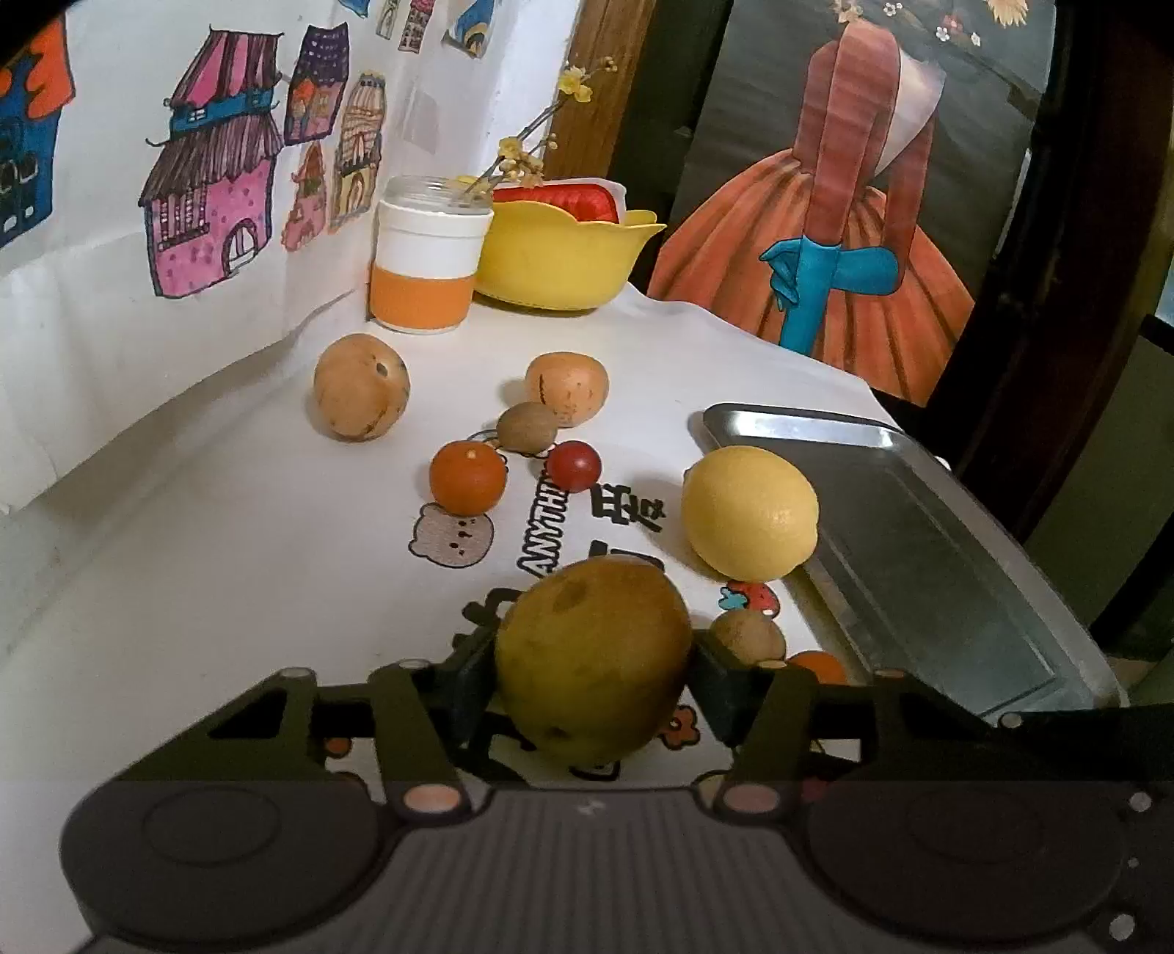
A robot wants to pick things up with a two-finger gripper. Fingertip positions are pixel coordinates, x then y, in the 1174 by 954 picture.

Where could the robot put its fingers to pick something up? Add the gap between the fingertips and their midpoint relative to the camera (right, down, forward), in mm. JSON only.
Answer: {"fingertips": [[519, 470], [621, 486]], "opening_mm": 48, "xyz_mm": [-9, -14, 253]}

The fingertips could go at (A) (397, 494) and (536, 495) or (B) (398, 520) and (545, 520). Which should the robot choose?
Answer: A

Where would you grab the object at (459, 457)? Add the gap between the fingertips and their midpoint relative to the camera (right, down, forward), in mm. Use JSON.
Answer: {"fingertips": [[420, 524], [511, 467]], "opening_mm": 59, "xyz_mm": [-51, -6, 223]}

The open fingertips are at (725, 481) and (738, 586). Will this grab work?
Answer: Yes

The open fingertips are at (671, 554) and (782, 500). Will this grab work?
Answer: Yes

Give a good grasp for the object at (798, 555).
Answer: [[673, 481], [809, 579]]

